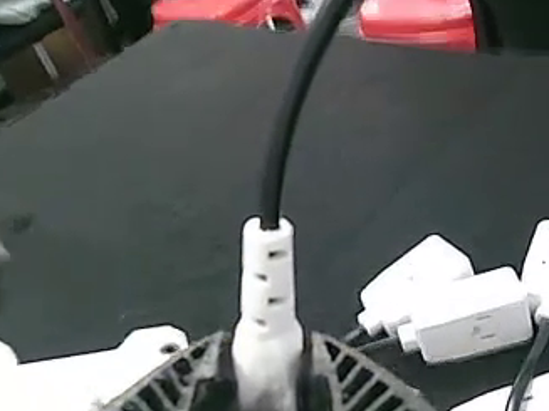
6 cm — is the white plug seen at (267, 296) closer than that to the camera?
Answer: Nope
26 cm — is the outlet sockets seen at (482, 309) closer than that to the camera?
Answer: Nope
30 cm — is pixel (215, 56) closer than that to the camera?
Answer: Nope
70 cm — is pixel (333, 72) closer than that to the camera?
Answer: Yep
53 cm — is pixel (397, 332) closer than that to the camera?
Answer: Yep
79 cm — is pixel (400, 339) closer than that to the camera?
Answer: Yep
